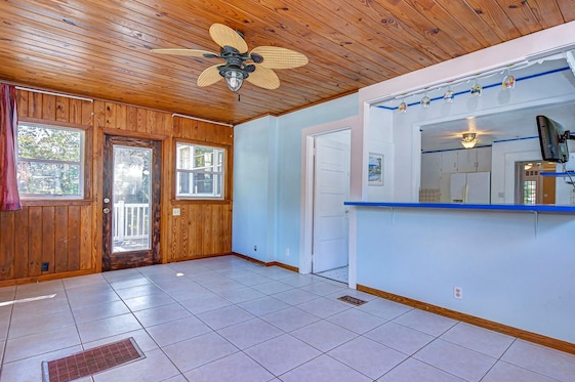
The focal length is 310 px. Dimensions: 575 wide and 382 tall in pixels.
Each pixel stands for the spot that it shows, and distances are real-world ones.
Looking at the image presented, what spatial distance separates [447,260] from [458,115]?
225 cm

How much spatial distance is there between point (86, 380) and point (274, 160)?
3.77 metres

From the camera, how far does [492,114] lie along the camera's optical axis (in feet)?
13.2

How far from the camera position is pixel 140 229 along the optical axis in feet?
17.1

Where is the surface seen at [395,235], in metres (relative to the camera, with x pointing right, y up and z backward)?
(1.24, -0.51, -3.54)

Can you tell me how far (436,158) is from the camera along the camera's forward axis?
7.36 m

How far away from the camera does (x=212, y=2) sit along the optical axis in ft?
7.30

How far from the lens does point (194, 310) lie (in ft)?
10.7

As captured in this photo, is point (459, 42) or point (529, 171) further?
point (529, 171)

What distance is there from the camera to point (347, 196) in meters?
5.28

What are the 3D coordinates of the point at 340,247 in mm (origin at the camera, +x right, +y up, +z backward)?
(905, -944, -5218)

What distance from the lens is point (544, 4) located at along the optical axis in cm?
211

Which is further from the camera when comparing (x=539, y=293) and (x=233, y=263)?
(x=233, y=263)

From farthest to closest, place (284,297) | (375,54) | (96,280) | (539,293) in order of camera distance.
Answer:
(96,280) → (284,297) → (375,54) → (539,293)

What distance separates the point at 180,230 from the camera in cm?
553

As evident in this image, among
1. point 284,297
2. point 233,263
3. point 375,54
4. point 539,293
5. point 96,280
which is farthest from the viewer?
point 233,263

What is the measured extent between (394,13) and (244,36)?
4.11 feet

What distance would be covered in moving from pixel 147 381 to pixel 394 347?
179 centimetres

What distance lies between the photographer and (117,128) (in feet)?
16.0

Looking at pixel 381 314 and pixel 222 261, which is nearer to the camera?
pixel 381 314

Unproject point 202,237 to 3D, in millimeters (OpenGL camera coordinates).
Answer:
(-1543, -838, -5802)

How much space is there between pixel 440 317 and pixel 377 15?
2811 millimetres

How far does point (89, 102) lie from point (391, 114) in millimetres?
4590
